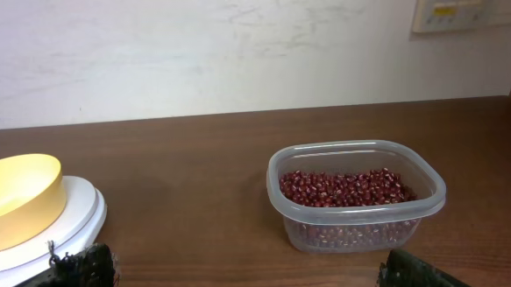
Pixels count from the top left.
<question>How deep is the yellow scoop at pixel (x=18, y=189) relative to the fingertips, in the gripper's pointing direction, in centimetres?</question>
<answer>The axial distance from the jaws to the yellow scoop at pixel (x=18, y=189) is 21.3 cm.</answer>
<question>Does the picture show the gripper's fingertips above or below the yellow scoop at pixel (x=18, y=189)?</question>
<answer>The gripper's fingertips appear below the yellow scoop at pixel (x=18, y=189) in the picture.</answer>
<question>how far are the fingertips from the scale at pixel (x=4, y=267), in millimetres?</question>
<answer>The Euclidean distance from the gripper fingertips to the scale at pixel (x=4, y=267) is 292 mm.</answer>
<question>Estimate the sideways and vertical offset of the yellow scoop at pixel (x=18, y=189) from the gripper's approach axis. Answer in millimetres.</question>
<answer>The alignment correction needed for the yellow scoop at pixel (x=18, y=189) in the gripper's own frame is 275 mm to the left and 102 mm down.</answer>
